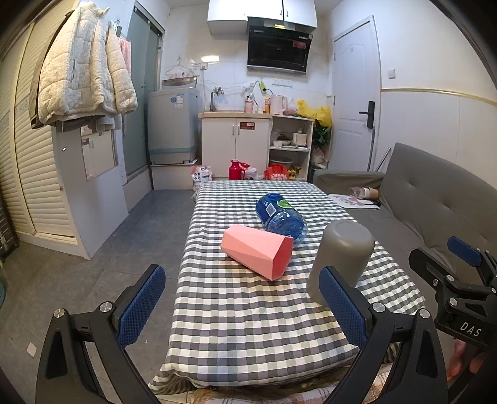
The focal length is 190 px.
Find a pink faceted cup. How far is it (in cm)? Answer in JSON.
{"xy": [258, 252], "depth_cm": 24.6}
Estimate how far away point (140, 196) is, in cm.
171.9
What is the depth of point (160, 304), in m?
0.73
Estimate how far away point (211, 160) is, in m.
1.97
